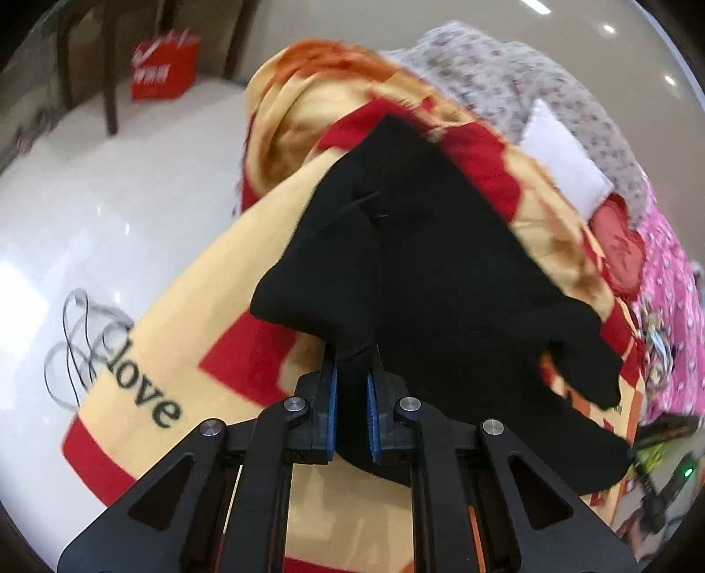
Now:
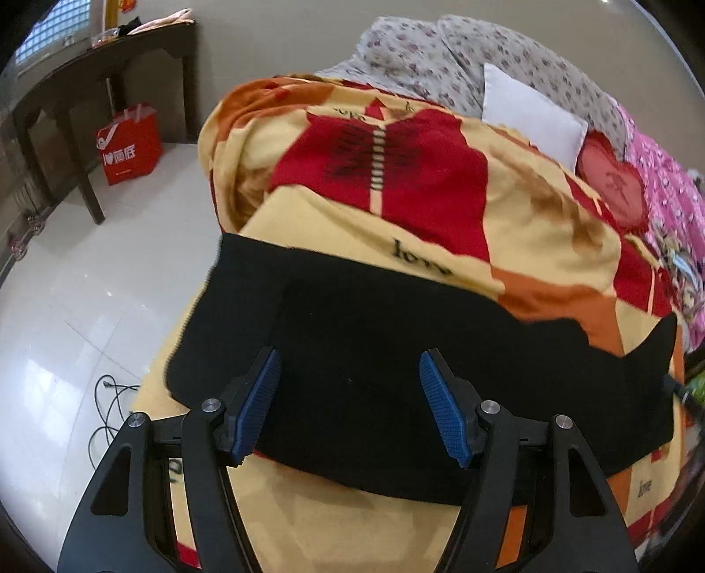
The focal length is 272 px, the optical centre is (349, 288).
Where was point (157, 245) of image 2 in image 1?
[164, 172]
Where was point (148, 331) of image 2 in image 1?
[134, 255]
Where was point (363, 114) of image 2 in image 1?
[419, 107]
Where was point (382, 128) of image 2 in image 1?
[440, 128]
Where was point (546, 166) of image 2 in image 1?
[567, 211]
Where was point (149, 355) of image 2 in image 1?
[128, 280]
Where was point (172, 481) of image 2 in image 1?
[161, 424]
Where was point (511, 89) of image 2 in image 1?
[553, 130]
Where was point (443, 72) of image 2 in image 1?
[495, 92]
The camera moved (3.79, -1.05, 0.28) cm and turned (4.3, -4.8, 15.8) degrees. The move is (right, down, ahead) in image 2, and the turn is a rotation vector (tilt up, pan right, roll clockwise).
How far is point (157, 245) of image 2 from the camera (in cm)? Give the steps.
Same point in image 1: (164, 172)
Lens distortion: too large to triangulate
Depth by eye: about 81.6 cm
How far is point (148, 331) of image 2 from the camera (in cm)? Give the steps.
Same point in image 1: (134, 255)
Lens distortion: too large to triangulate
Depth by eye: about 63.9 cm
